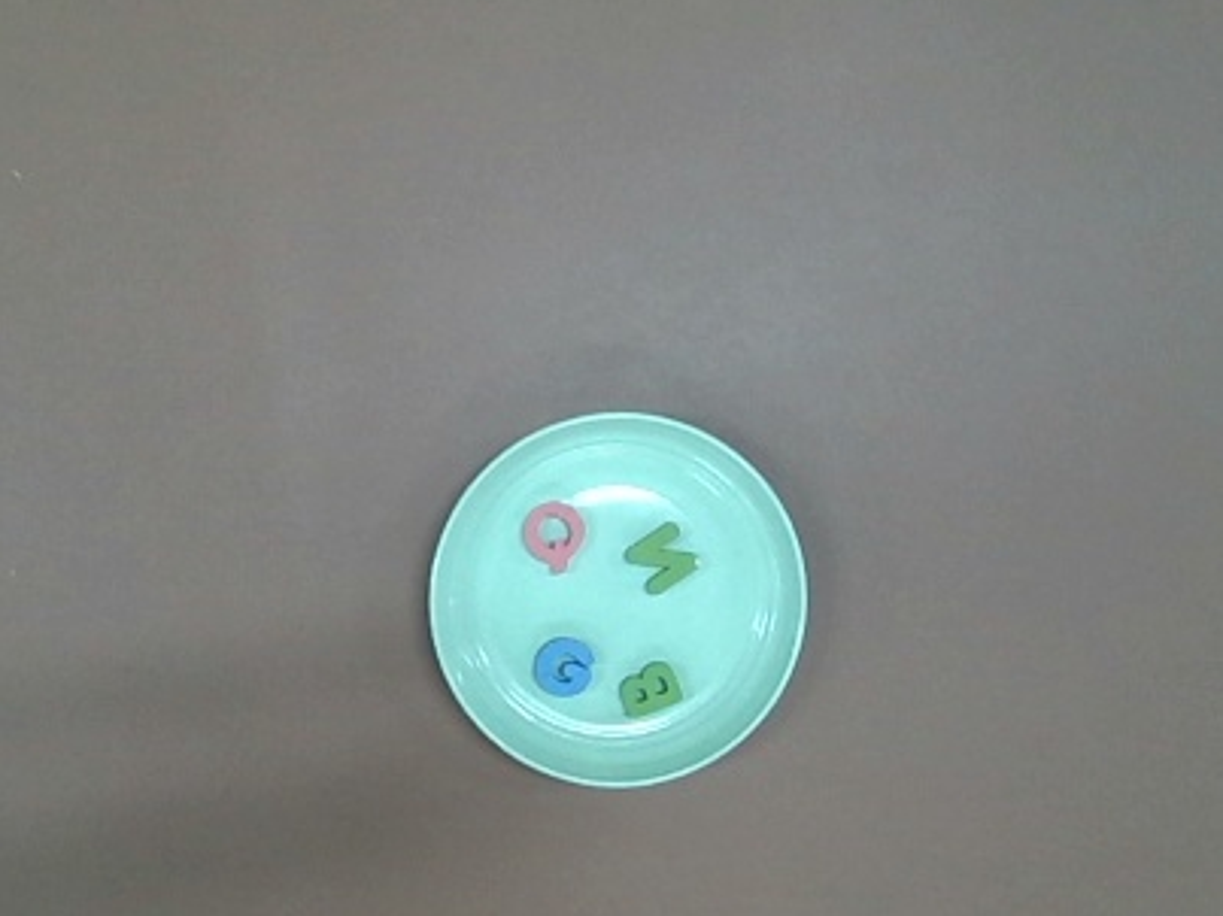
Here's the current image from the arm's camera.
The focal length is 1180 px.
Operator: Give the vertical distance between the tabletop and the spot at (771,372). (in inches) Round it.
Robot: 0 inches.
